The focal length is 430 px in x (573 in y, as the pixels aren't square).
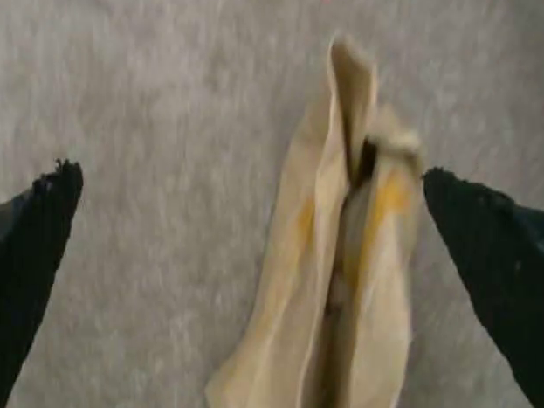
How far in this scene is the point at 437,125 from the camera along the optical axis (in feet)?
0.93

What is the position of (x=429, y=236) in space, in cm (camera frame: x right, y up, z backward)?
(9.0, -1.4, -26.0)

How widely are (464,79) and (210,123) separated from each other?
0.551 feet

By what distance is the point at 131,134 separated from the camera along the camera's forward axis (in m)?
0.28

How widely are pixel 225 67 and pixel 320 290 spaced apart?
14.4cm

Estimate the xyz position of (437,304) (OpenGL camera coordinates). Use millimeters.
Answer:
(91, -41, -250)

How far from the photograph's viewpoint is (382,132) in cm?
22.4

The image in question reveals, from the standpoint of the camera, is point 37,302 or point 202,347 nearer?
point 37,302

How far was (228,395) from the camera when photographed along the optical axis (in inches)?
8.54

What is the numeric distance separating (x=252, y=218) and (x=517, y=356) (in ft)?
0.59

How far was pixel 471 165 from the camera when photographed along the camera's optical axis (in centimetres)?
27.4

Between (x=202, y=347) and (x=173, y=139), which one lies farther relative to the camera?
(x=173, y=139)

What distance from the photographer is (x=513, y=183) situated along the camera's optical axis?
270mm

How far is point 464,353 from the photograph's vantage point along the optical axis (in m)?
0.24

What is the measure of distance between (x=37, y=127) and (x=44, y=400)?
140 millimetres

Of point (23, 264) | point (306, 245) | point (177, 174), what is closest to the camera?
point (23, 264)

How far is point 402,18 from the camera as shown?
30.8 cm
